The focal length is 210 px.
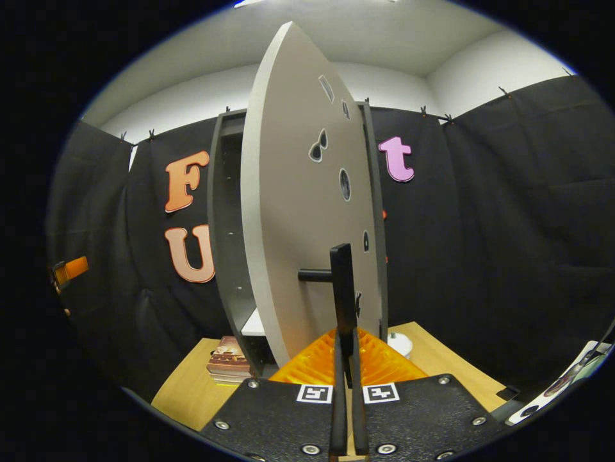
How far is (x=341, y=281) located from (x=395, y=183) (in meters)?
0.974

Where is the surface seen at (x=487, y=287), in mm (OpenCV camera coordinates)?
(925, 343, 726)

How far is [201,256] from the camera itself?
3.002 ft

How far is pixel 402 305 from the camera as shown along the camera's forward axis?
94.4 centimetres

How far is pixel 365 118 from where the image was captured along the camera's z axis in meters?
0.428

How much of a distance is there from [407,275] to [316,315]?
0.935 metres

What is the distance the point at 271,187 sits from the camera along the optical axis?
13.4 cm

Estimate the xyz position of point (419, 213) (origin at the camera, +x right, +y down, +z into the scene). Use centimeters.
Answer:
(56.7, -10.7, 93.6)

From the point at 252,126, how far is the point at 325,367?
0.174 metres

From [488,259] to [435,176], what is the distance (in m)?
0.597

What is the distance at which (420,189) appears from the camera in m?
0.937

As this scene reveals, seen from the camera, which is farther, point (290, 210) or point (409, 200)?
point (409, 200)

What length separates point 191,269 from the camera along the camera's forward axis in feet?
2.995

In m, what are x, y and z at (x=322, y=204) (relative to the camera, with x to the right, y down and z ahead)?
(0.015, -0.031, 0.207)

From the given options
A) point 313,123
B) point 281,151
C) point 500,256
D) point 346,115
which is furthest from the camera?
point 500,256

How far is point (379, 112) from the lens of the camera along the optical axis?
37.60 inches

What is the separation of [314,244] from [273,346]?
0.105m

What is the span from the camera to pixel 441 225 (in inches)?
36.43

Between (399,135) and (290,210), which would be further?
(399,135)

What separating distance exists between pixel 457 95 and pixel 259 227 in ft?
7.196

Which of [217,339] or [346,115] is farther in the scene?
[217,339]

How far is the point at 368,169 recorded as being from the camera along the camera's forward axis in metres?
0.434

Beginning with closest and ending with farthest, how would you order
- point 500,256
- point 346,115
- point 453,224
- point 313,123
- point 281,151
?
1. point 281,151
2. point 313,123
3. point 346,115
4. point 500,256
5. point 453,224
